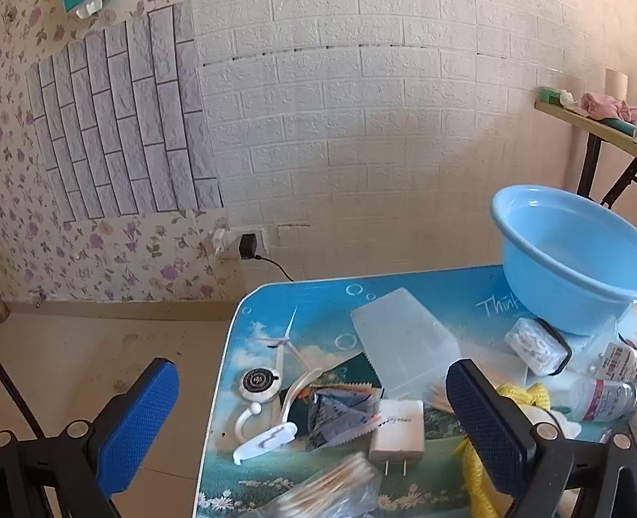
Operator: At what distance from the camera does the charger at <398, 433> appear (inches)? Leave out the unit.
Robot: 7.6
Operator: Depth-wise, which is further back, the spot at <528, 77> or the spot at <114, 140>?
Robot: spot at <114, 140>
Operator: Tell me the distance from the camera to the spot at <96, 278>. (Unit: inches) Leave out the unit.
Robot: 40.5
Operator: Of the spot at <224, 238> and the spot at <456, 383>, is the latter farther from the camera? Yes or no?
Robot: no
